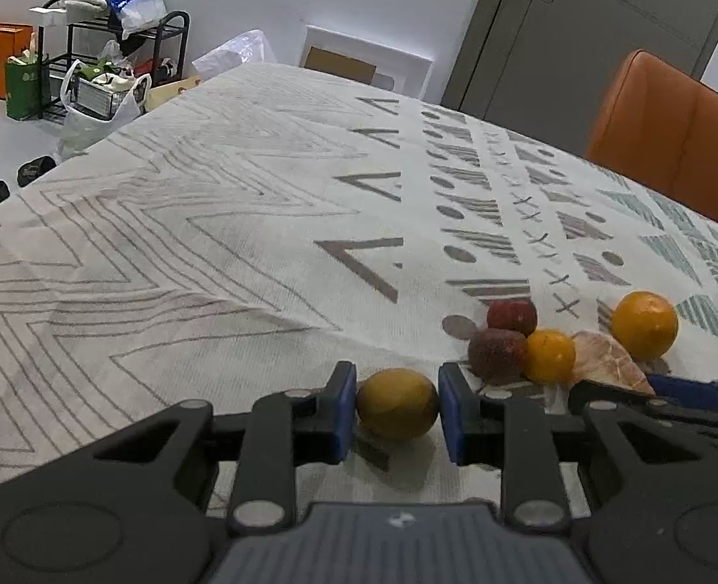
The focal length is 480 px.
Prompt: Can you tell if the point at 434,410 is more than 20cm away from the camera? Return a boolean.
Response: false

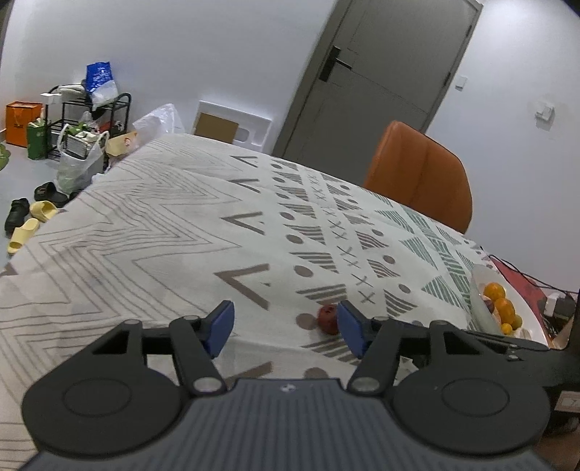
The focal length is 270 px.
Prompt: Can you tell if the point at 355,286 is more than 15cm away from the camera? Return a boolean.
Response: true

